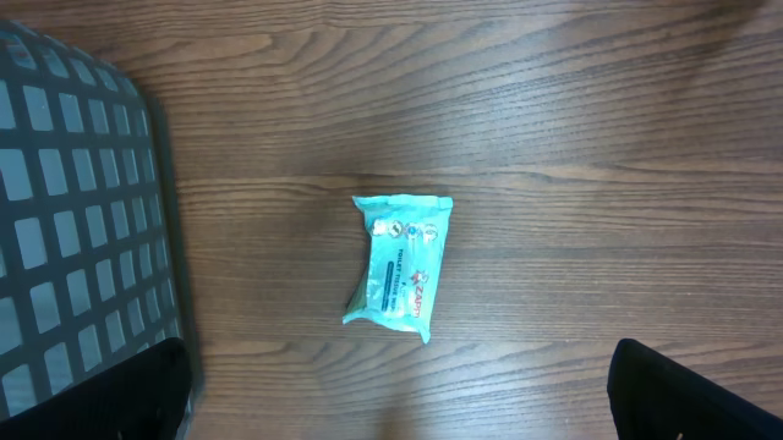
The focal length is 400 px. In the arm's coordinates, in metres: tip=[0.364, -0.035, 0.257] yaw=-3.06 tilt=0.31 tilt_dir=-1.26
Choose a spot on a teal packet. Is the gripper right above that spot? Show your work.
Teal packet: pixel (406, 219)
Spot straight below the gripper: (414, 214)
Offset right in the image: about -0.006 m
Offset up in the image: about -0.004 m
Image right, in the arm's axes = (cos(yaw), sin(yaw)) = (cos(-3.06), sin(-3.06)) = (-0.997, -0.082)
Image up, in the arm's axes = (-sin(yaw), cos(yaw)) = (0.082, -0.997)
Move = offset right * image right + offset up * image up = -0.006 * (-0.997, -0.082) + (-0.004) * (0.082, -0.997) = (0.006, 0.004) m
Target = tip + move = (0.364, -0.035) + (0.006, 0.004) = (0.370, -0.031) m
Length of the move = sqrt(0.006^2 + 0.004^2) = 0.007 m
Lined up (within 0.02 m)? 0.007 < 0.02, so yes
